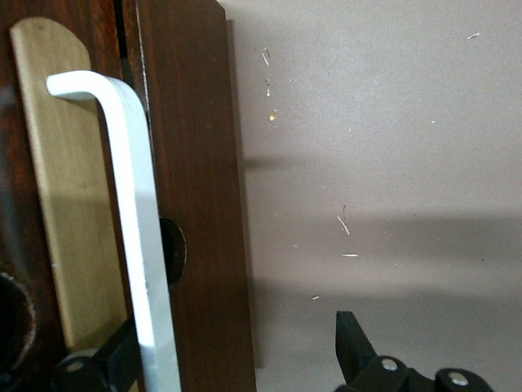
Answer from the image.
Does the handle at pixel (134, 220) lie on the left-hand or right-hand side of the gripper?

Left

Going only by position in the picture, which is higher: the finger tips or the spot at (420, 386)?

The finger tips

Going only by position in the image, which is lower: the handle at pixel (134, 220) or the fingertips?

The fingertips

